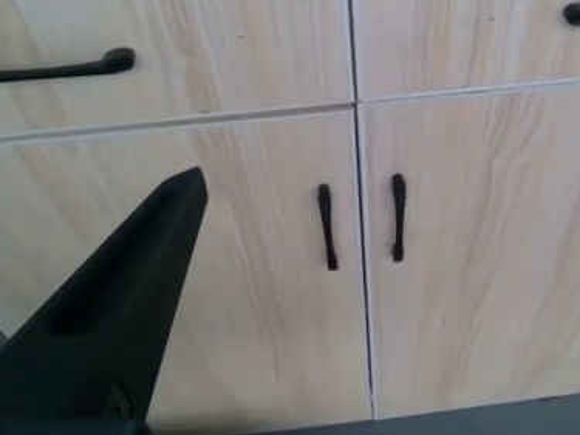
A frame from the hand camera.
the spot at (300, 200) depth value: 21.7 inches
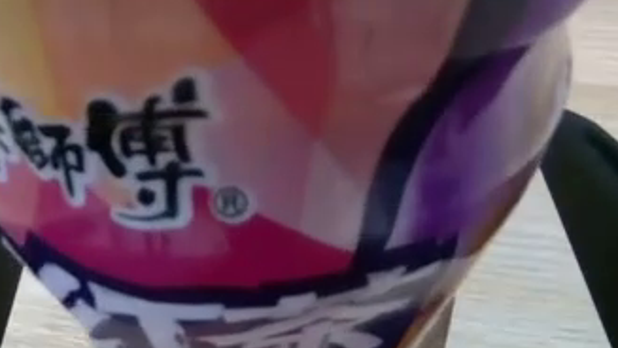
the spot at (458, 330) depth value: 7.3 inches
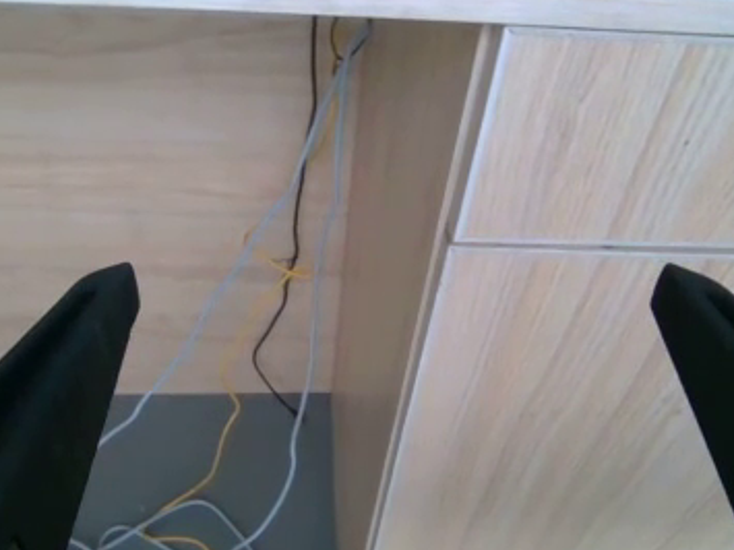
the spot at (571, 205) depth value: 16.2 inches
